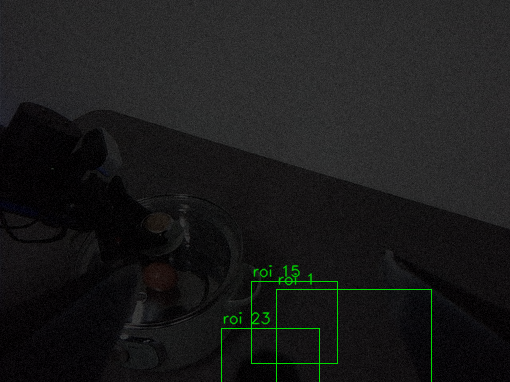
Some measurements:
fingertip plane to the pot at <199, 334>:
26.4 cm
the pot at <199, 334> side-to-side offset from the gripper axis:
8.2 cm left
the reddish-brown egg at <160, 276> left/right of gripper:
Left
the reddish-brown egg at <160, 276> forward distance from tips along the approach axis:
34.2 cm
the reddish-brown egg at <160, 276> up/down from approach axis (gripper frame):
24.5 cm down
